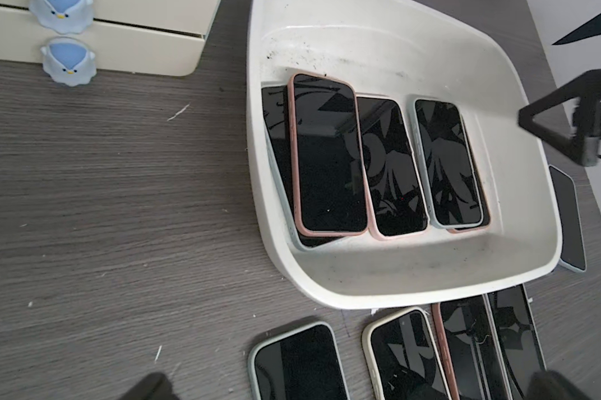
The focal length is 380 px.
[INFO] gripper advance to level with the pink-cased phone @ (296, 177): 23.6 centimetres.
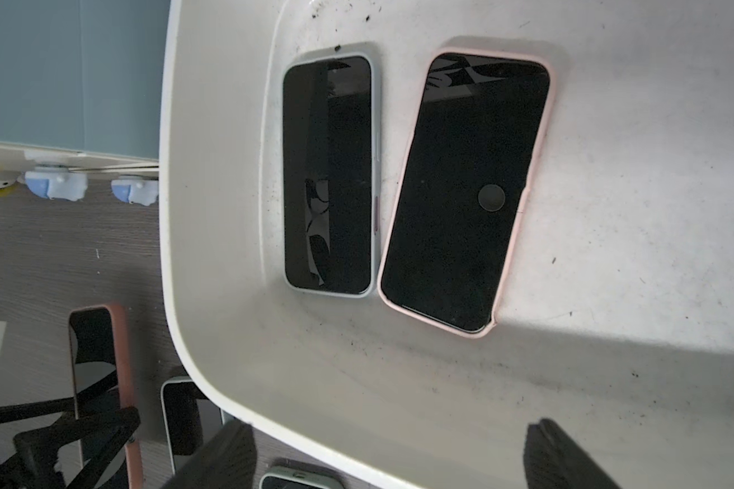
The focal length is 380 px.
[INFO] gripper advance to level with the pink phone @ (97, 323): 20.0 centimetres.
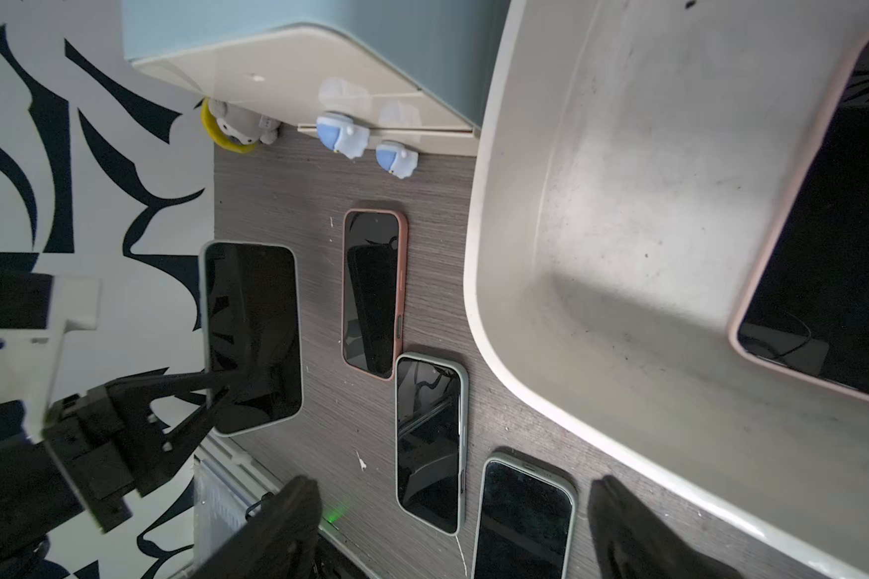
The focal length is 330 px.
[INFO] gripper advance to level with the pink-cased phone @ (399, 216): 23.8 centimetres.
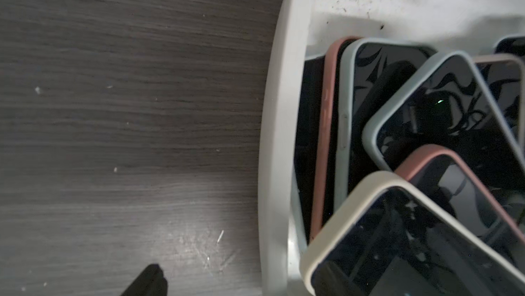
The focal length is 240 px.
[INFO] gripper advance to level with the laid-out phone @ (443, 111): 6.2 centimetres.
